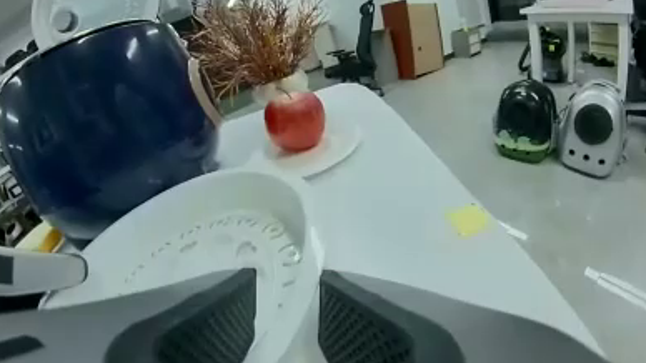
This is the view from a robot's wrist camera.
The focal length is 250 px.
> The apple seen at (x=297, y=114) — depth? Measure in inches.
11
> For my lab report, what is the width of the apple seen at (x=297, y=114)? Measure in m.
0.07
